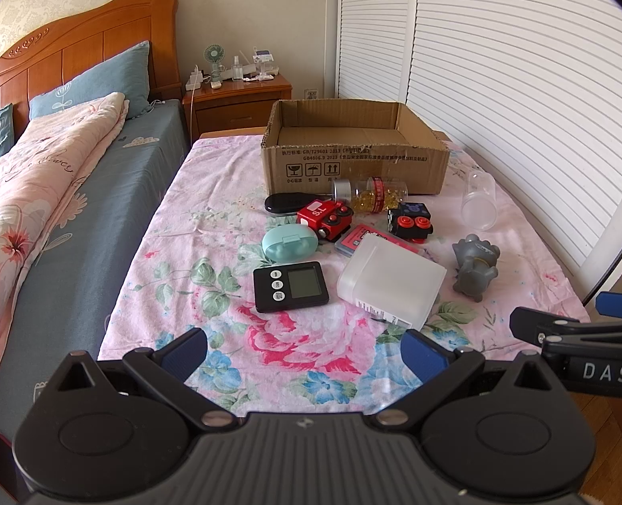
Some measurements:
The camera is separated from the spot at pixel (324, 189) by 393 mm.
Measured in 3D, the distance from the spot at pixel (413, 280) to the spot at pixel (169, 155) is 928 mm.
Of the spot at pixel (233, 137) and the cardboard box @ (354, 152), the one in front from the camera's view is the cardboard box @ (354, 152).
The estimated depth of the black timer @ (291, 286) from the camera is 283 mm.
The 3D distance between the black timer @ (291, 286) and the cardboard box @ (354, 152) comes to 189 mm.
